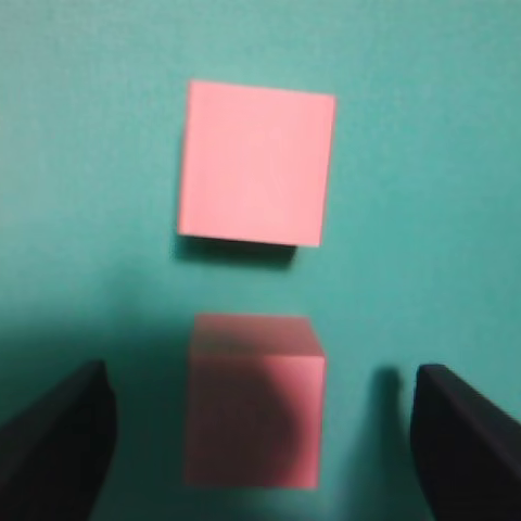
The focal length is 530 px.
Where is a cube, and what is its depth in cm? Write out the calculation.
Pixel: (257, 366)
Opposite edges: (251, 486), (259, 315)
Apparent span = √((259 - 251)² + (486 - 315)²) = 171 px
Actual span ≈ 4.0 cm
Depth = focal length × actual span / apparent span = 530 × 4.0 / 171 = 12.4 cm
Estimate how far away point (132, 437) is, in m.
0.144
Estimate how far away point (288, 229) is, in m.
0.111
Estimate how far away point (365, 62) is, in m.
0.131
